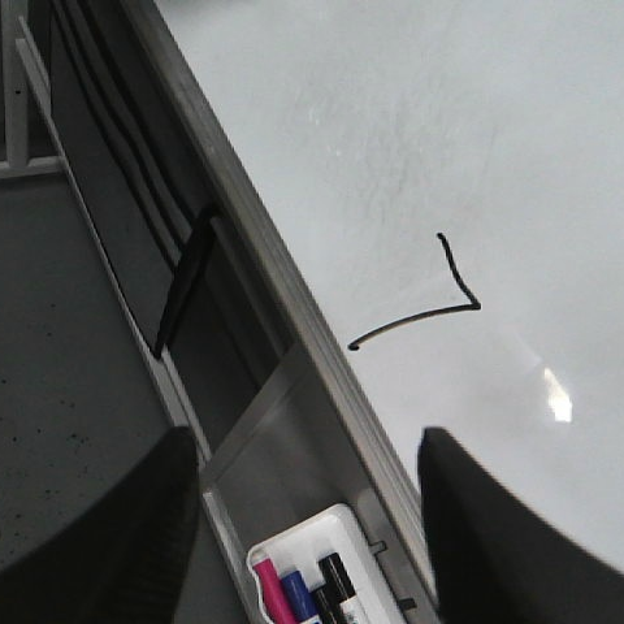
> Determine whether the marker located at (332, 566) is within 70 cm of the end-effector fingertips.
Yes
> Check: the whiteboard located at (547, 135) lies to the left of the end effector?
No
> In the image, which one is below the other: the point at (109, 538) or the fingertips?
The point at (109, 538)
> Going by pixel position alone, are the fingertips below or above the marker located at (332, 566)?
Above
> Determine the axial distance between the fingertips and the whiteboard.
Around 23.3 cm
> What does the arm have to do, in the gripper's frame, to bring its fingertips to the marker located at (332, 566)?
Right: 1.1 cm, down: 26.3 cm and forward: 25.6 cm
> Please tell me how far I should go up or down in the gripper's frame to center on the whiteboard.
Up: 3.4 cm
